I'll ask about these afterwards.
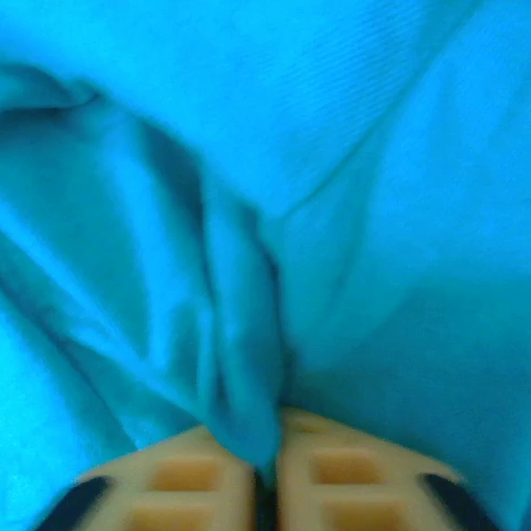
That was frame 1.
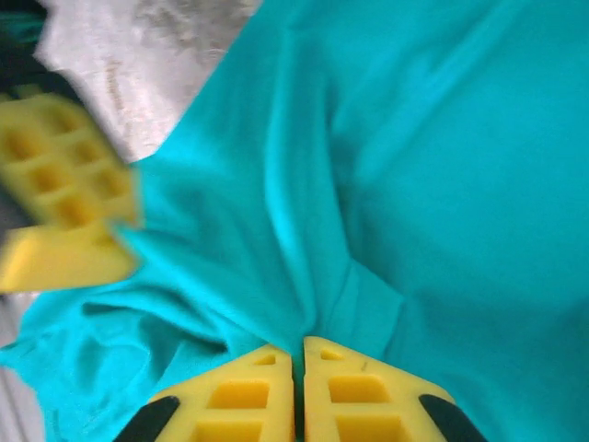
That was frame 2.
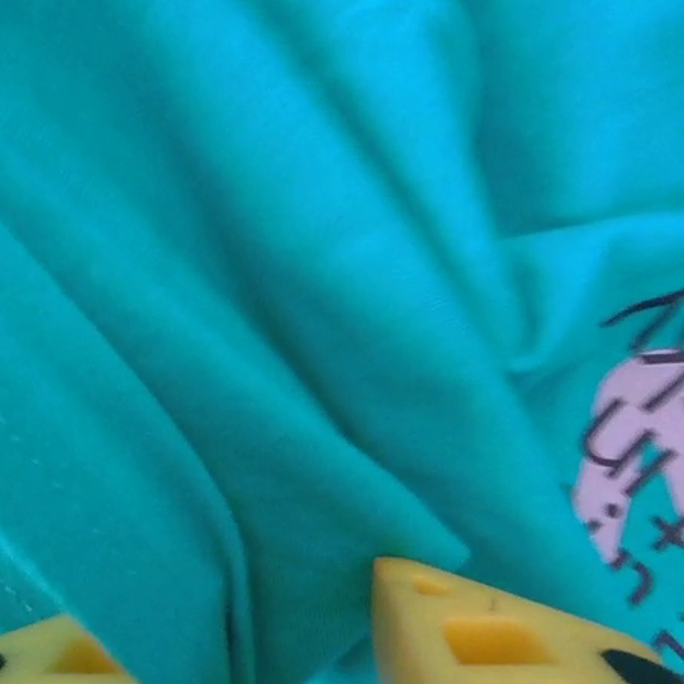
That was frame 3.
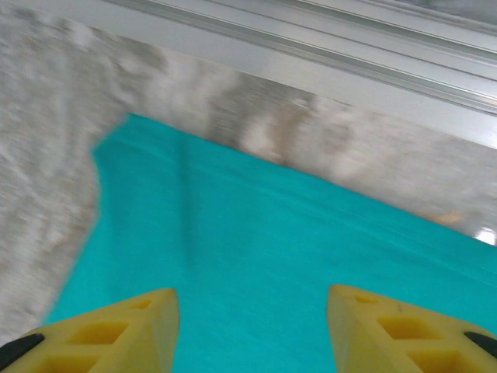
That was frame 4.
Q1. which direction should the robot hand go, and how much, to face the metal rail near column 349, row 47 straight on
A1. 5.6 cm right and 7.1 cm up.

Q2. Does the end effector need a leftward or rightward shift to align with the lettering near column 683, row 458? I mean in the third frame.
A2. Pretty sure it's right.

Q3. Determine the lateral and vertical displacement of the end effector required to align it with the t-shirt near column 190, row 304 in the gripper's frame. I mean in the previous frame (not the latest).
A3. That's 1.6 cm left and 4.3 cm up.

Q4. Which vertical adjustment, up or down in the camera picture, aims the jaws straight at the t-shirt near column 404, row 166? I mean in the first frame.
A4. Camera frame says up.

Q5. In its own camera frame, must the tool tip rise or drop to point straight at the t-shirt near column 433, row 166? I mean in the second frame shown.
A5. Move the hand up.

